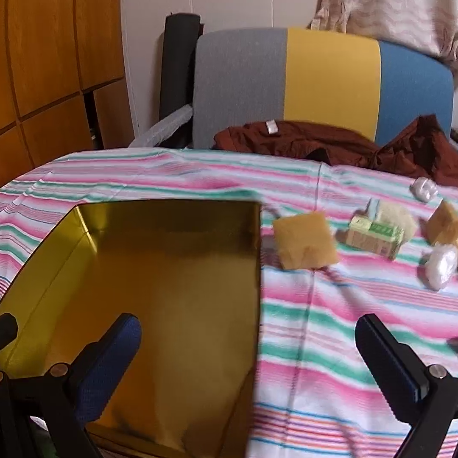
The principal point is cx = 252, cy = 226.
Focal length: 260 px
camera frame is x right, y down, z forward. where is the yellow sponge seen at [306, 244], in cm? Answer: (6.2, 0.7, 26.6)
